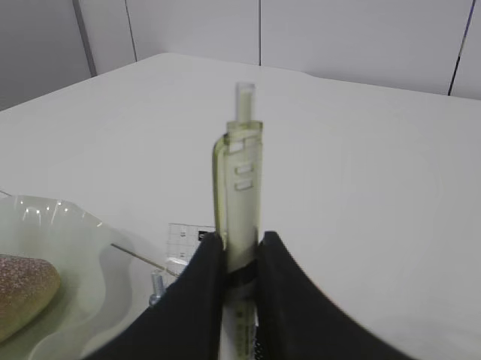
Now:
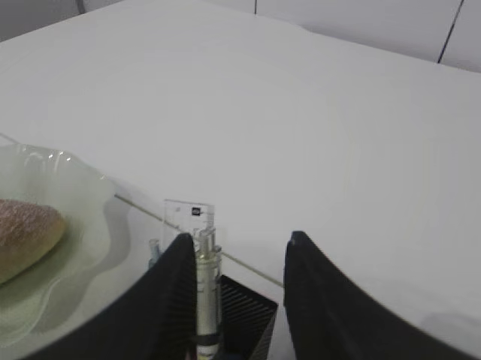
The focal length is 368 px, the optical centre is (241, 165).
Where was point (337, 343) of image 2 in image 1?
on the gripper
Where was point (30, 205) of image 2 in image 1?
[20, 258]
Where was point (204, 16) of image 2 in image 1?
[208, 71]
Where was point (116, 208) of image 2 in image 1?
[118, 260]
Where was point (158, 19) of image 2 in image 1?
[165, 77]
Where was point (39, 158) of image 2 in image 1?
[36, 213]
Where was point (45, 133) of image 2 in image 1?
[48, 188]
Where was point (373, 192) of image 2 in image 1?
[399, 226]
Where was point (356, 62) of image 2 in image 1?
[363, 100]
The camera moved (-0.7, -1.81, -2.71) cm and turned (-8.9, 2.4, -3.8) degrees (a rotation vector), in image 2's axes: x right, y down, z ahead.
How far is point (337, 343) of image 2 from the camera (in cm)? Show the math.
In image 1: it moves with the camera, so can't triangulate
Depth by eye ≈ 6.5 cm
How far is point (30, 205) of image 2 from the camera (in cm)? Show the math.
In image 1: (20, 258)
Lens distortion: small
Corrected for the turn = (20, 258) rotated by (8.9, -2.4, 3.8) degrees = (0, 185)
Disparity in x = 0 − 30 = -30 px
Pixels from centre = 0 − 241 = -241 px
Depth = (focal length × move right − pixels from centre × move ahead) ÷ disparity = (368 × (-0.7) − (-241) × (-2.71)) ÷ (-30) = (-257.6 − 653.11) ÷ (-30) = -910.71 ÷ (-30) = 30.4 cm
